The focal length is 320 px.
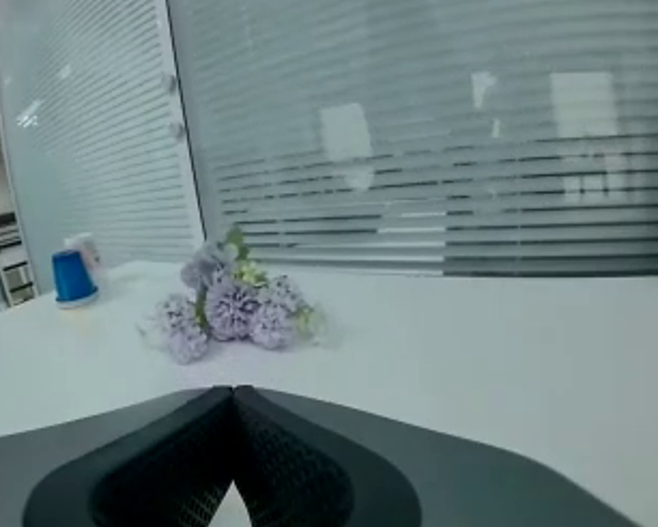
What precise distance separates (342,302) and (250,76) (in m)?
0.391

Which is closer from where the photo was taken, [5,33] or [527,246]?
[527,246]

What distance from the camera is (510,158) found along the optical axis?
0.404 meters

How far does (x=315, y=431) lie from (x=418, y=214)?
0.430 m

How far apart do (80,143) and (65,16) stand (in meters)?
0.397

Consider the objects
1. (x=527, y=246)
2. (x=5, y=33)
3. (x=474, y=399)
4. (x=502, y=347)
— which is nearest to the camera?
(x=474, y=399)

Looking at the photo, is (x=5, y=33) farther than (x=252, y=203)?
Yes

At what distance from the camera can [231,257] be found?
0.337 metres

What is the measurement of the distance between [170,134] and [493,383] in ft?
2.112

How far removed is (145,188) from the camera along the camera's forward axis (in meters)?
0.639

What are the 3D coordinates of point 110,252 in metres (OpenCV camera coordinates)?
(-0.597, -0.018, 0.768)

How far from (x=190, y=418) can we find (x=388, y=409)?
0.190m

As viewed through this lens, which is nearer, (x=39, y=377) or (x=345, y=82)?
(x=39, y=377)

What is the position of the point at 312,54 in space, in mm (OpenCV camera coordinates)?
(-12, -312, 436)

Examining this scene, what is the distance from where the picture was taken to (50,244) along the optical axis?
0.921 meters

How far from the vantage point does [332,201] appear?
0.510 meters

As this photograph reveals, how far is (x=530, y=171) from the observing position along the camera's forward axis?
40.1 cm

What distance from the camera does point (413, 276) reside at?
0.484m

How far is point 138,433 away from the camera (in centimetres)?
6.5

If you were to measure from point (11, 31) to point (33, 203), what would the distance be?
2.353 ft

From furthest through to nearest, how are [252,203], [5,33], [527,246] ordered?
[5,33]
[252,203]
[527,246]

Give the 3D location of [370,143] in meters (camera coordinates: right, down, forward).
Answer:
(0.065, -0.171, 0.458)

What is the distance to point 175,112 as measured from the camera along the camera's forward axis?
535mm
